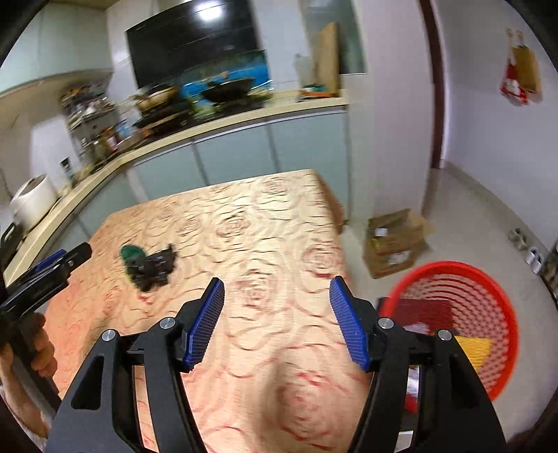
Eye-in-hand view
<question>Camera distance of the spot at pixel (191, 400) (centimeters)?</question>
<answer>The spot at pixel (191, 400) sits about 14.9 cm away.</answer>
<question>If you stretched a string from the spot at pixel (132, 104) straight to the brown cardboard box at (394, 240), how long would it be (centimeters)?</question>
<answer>~187.1 cm</answer>
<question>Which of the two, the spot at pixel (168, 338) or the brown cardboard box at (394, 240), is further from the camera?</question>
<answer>Probably the brown cardboard box at (394, 240).</answer>
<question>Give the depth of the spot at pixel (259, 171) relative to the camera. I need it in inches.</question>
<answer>Estimated at 40.5 in.</answer>
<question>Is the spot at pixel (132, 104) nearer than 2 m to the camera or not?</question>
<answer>yes</answer>
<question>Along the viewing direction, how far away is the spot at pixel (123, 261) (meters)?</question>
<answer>Depth: 0.277 m.</answer>
